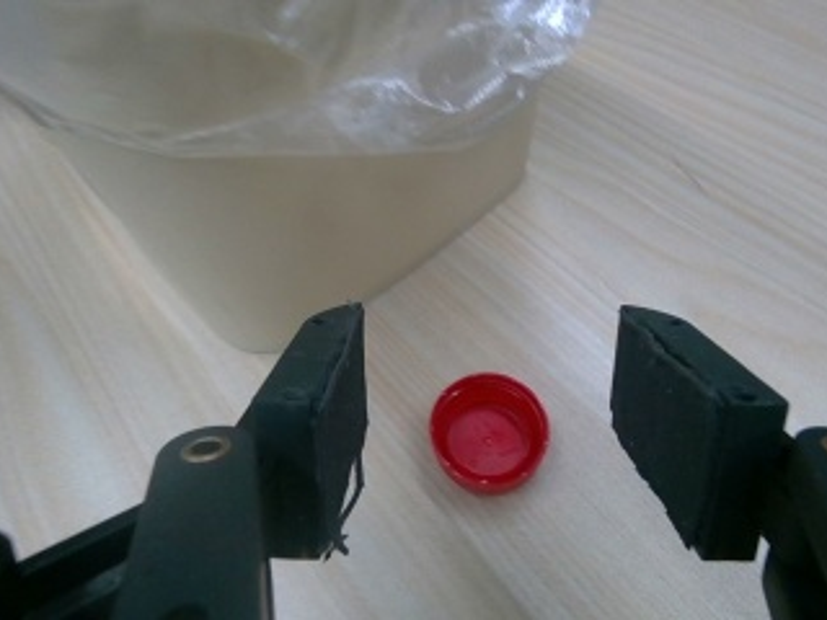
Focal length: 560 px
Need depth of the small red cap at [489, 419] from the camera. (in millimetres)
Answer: 163mm
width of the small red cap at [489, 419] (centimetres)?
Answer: 3.2cm
